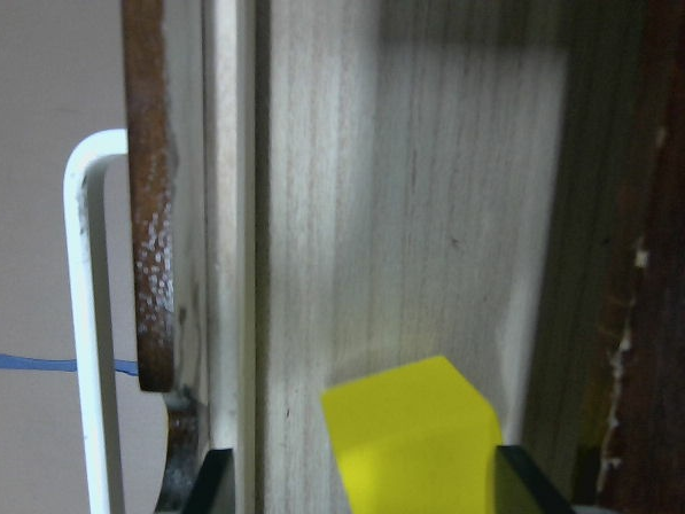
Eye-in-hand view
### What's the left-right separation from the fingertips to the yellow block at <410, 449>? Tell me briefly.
For the yellow block at <410, 449>: 1.6 cm right.

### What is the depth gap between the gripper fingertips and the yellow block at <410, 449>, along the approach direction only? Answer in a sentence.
That'd be 0.9 cm.

